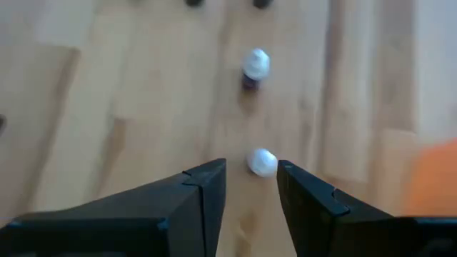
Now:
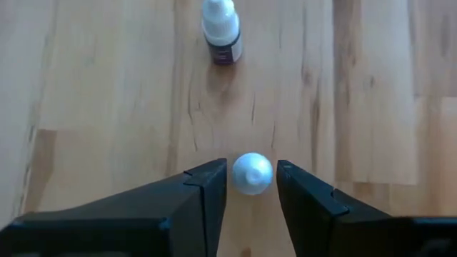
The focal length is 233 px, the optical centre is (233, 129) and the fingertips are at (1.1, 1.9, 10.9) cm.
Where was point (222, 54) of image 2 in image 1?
[251, 83]
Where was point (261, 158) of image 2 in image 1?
[268, 152]
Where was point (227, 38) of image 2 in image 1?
[259, 76]
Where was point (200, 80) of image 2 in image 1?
[232, 97]
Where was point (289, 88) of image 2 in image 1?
[290, 110]
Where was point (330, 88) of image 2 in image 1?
[315, 113]
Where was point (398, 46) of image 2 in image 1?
[360, 93]
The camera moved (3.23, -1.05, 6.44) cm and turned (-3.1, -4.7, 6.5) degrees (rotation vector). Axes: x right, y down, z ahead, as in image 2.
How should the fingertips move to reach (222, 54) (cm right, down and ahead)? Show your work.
Match in image 1: (251, 83)
Lens distortion: small
Corrected for the turn = (251, 83) rotated by (3.1, 4.7, -6.5) degrees = (265, 66)
Disparity in x = 265 - 222 = 43 px
Pixels from centre = 265 - 233 = 32 px
Depth = (focal length × move right - pixels from centre × move ahead) / disparity = (233 × 3.23 - 32 × 6.44) / 43 = (752.59 - 206.08) / 43 = 546.51 / 43 = 12.7 cm
Right of the camera = (x - centre x) × depth / focal length = (222 - 233) × 12.7 / 233 = -0.6 cm
Down from the camera = (y - centre y) × depth / focal length = (54 - 129) × 12.7 / 233 = -4.1 cm
From the fingertips = (right, down, depth) - fingertips = (-0.6, -4.1, 12.7) - (1.1, 1.9, 10.9) = (-1.7, -6.0, 1.8) cm
Is that point where the fingertips would close? no
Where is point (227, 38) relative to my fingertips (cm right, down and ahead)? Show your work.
Match in image 1: (259, 76)
Lens distortion: small
Corrected for the turn = (259, 76) rotated by (3.1, 4.7, -6.5) degrees = (272, 58)
Disparity in x = 272 - 227 = 45 px
Pixels from centre = 272 - 233 = 39 px
Depth = (focal length × move right - pixels from centre × move ahead) / disparity = (233 × 3.23 - 39 × 6.44) / 45 = (752.59 - 251.16) / 45 = 501.43 / 45 = 11.1 cm
Right of the camera = (x - centre x) × depth / focal length = (227 - 233) × 11.1 / 233 = -0.3 cm
Down from the camera = (y - centre y) × depth / focal length = (38 - 129) × 11.1 / 233 = -4.3 cm
From the fingertips = (right, down, depth) - fingertips = (-0.3, -4.3, 11.1) - (1.1, 1.9, 10.9) = (-1.4, -6.2, 0.2) cm
Is that point where the fingertips would close? no
